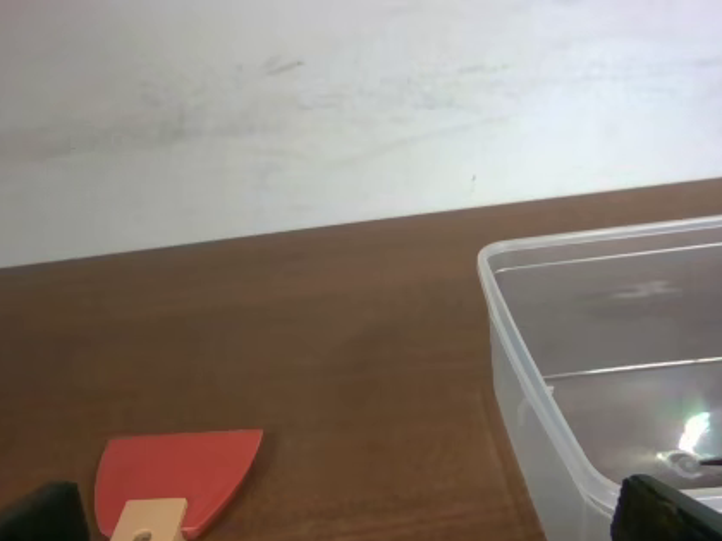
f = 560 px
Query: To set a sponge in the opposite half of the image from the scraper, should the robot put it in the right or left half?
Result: right
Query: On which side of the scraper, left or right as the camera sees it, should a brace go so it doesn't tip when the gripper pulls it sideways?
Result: right
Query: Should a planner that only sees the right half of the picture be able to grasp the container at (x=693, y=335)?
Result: yes
